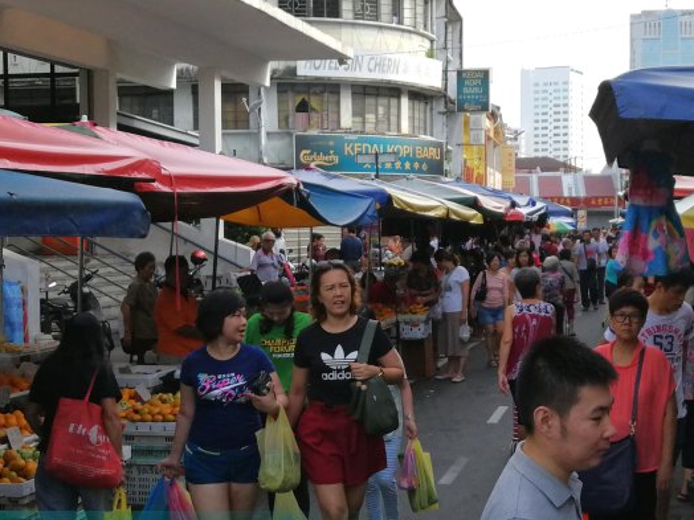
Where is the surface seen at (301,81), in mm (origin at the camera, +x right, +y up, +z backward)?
(-1689, 6900, -40579)

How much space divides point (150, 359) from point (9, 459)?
18.4 feet

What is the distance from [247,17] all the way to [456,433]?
12.2 m

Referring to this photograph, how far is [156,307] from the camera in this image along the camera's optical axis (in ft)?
36.4

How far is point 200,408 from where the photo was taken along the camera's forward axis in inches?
226

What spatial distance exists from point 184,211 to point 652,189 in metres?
5.43

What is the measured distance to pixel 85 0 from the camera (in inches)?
717

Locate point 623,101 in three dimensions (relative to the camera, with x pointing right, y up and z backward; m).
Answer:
(1.04, 0.60, -3.82)

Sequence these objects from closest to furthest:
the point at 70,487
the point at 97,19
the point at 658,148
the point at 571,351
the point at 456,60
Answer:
the point at 571,351 < the point at 658,148 < the point at 70,487 < the point at 97,19 < the point at 456,60

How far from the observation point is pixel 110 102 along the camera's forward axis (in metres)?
20.8

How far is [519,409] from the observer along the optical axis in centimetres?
267

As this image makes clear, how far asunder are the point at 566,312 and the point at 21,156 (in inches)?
453

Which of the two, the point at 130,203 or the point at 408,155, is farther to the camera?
the point at 408,155

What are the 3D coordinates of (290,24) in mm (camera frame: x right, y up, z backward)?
(-1123, 4887, -21851)

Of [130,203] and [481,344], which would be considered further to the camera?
[481,344]

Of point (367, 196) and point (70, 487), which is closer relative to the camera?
point (70, 487)

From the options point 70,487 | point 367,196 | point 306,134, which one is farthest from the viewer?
point 306,134

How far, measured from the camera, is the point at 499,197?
2481cm

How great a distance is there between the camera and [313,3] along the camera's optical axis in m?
40.6

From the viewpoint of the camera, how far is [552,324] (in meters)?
9.01

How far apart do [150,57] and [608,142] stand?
18.4 m

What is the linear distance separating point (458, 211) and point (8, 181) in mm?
12022

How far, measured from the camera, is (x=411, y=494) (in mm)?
6209
